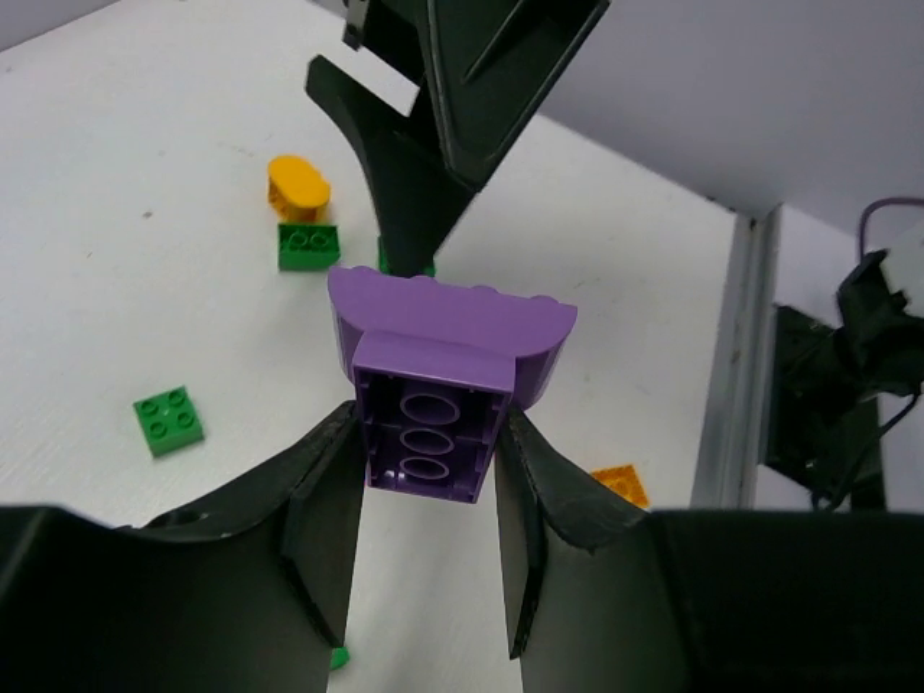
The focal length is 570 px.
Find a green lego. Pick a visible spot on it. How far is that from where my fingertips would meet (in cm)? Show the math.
Where the fingertips would meet: pixel (430, 415), depth ≈ 14.9 cm
Green lego: pixel (168, 419), depth ≈ 34.7 cm
Ahead = object depth − fingertip depth = 34.7 − 14.9 = 19.8 cm
Right of the fingertips ≈ -16.9 cm
Down from the fingertips ≈ 2.5 cm
Straight-line distance = √(ahead² + right² + down²) = √(19.8² + (-16.9)² + 2.5²) = 26.2 cm
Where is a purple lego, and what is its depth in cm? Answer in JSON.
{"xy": [438, 357], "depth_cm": 12.1}
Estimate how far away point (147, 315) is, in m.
0.40
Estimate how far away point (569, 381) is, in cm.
46.5
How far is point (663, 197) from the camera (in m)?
0.65
